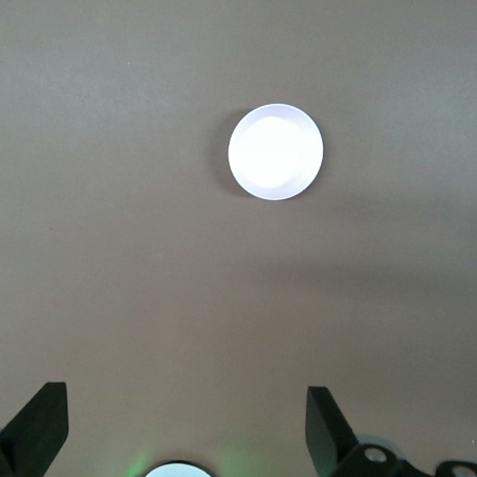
Input: To pick up the white bowl at column 276, row 147, how wide is it across? [centimeters] Roughly is fine.
Output: About 12 cm across.
